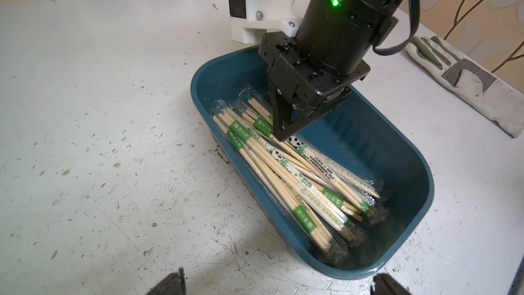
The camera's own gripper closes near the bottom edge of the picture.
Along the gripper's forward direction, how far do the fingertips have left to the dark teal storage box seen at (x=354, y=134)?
188 mm
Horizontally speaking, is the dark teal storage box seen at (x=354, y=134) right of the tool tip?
yes
